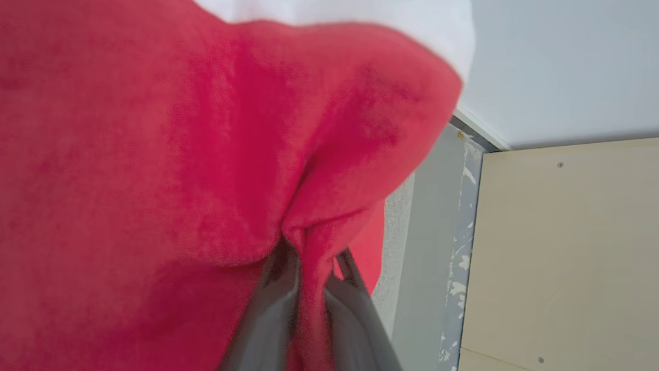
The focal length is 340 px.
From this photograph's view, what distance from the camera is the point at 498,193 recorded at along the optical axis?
92.4 centimetres

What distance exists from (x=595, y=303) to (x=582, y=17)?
514 mm

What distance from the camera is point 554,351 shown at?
0.66m

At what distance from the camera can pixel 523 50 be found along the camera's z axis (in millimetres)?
596

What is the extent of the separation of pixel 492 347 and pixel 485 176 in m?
0.46

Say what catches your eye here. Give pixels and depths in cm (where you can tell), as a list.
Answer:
- red cloth [84, 193]
- pale wooden panel [607, 264]: 64.7 cm

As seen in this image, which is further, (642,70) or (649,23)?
(642,70)

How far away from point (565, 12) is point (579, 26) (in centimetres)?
4.1

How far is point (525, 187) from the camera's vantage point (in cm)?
87.2

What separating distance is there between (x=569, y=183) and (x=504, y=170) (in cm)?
17.2

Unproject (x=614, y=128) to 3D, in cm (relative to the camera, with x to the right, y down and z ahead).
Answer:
(61.7, -12.3, 74.7)

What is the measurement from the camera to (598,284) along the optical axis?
2.121 feet

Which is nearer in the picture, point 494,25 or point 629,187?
point 494,25

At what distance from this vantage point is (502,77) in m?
0.67

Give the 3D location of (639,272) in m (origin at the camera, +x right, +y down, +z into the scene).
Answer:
(0.573, 0.158, 0.601)

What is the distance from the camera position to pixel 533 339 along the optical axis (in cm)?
69.1

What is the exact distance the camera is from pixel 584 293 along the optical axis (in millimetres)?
658

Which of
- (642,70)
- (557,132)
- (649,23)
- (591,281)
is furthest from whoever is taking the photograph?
(557,132)
